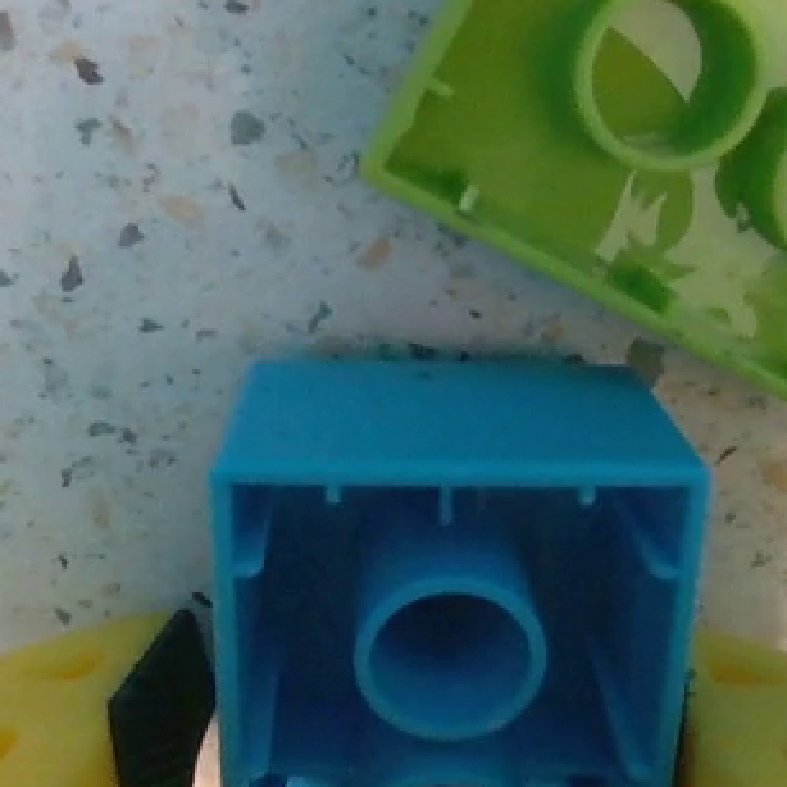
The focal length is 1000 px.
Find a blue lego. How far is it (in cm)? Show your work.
Location: (457, 544)
Edge pixels: (219, 639), (688, 639)
Apparent span = 688 - 219 = 469 px
Real span ≈ 3.2 cm
Distance = focal length * real span / apparent span = 1000 * 3.2 / 469 = 6.8 cm
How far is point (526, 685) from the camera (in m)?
0.071
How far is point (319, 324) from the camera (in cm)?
8.4
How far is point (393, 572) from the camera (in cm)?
7.1
